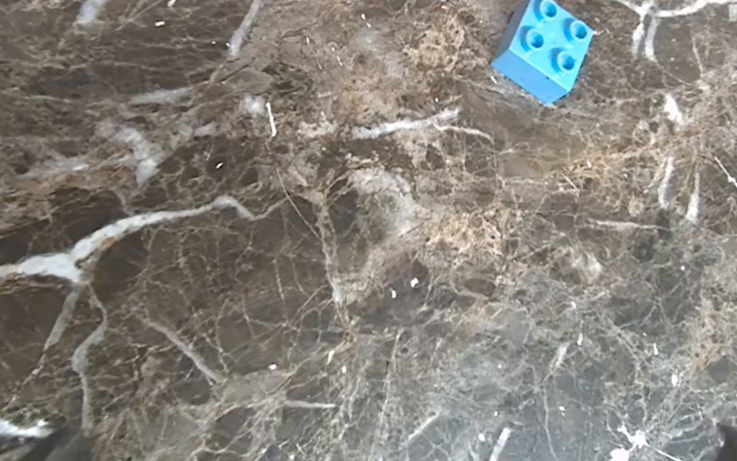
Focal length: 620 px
1. Range to the light blue brick seen at (542, 45)?
(a) 9.8 inches (b) 4.9 inches
a
2. Depth estimate for pixel (397, 319), please.
(a) 9.5 inches (b) 3.7 inches (c) 2.3 inches (d) 5.9 inches
a
3. How far away does pixel (302, 289) sit from the point where this was shot?
(a) 9.2 inches (b) 4.6 inches (c) 18.6 inches (d) 2.3 inches
a
4. Let me know the depth of pixel (244, 6).
(a) 2.0 inches (b) 4.4 inches (c) 9.4 inches
c
5. If I'm looking through this camera, how far away is pixel (259, 268)?
(a) 3.1 inches (b) 4.5 inches (c) 9.1 inches (d) 6.4 inches
c
6. Judging from the image, how far is the light blue brick seen at (542, 45) from pixel (490, 243)?
(a) 1.9 inches (b) 3.1 inches
b
